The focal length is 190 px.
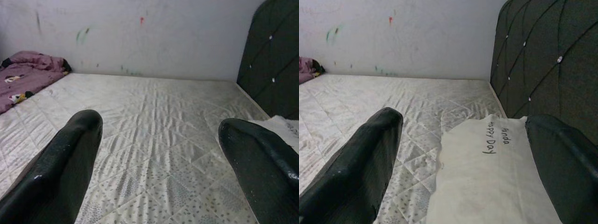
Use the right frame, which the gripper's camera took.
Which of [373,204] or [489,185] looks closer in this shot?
[373,204]

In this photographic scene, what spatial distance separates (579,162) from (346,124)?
3.019 feet

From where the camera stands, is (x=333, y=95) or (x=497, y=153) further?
(x=333, y=95)

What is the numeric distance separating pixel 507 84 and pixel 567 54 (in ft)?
1.498

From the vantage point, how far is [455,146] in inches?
21.32

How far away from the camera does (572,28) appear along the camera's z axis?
1.539 feet

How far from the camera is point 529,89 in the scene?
69.0cm

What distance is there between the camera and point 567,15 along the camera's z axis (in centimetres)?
49.6

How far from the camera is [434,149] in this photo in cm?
71.4

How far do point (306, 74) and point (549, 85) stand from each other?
1.459 m

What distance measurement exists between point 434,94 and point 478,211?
853 millimetres

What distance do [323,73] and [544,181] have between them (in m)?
1.673

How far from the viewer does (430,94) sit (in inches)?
44.65

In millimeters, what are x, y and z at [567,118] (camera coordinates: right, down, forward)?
(292, 22, 468)

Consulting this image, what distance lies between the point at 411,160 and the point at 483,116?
0.427 meters

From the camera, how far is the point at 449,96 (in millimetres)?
1120

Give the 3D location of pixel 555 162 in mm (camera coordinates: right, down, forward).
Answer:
(44, 22, 78)

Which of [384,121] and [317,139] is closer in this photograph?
[384,121]

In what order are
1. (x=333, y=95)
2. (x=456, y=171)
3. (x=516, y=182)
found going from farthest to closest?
(x=333, y=95) → (x=456, y=171) → (x=516, y=182)

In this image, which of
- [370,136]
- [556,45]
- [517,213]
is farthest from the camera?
[556,45]

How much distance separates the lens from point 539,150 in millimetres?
90

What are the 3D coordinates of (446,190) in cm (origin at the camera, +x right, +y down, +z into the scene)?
(-0.5, 16.4, 38.6)

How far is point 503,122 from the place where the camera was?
59.4 centimetres
